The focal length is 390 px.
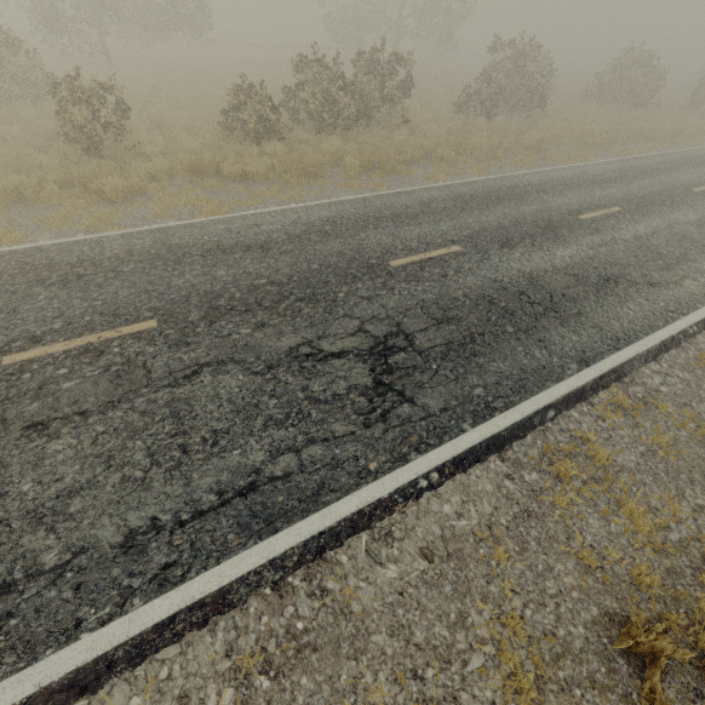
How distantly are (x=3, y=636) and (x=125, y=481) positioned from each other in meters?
1.28

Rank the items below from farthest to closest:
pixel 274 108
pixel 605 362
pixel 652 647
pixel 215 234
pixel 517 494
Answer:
pixel 274 108 → pixel 215 234 → pixel 605 362 → pixel 517 494 → pixel 652 647

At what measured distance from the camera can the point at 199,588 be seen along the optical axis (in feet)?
10.5

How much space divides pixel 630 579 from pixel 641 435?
199cm

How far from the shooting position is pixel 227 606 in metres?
3.20

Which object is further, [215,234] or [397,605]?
[215,234]

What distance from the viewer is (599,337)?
6.08 m

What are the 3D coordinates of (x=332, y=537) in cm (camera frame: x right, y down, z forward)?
(-18, 172, 363)

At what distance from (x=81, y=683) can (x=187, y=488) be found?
4.81 ft

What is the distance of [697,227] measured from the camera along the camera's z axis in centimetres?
974

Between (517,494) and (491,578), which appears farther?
(517,494)

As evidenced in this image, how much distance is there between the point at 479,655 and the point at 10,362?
594 centimetres

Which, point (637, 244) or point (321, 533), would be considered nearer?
point (321, 533)

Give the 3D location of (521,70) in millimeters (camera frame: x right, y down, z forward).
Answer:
(9333, -15528, 21129)

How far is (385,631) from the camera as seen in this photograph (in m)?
3.18

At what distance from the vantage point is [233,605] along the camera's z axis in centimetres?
322

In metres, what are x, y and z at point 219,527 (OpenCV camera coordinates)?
(-1.21, 1.60, 3.56)

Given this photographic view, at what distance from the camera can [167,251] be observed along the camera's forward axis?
7.25 meters

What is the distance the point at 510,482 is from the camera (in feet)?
13.9

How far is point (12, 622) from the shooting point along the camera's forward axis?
2961 mm

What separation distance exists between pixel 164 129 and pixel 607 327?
14.2 m

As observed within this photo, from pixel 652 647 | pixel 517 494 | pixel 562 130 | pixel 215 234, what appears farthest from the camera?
pixel 562 130

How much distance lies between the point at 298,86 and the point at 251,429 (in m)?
14.1
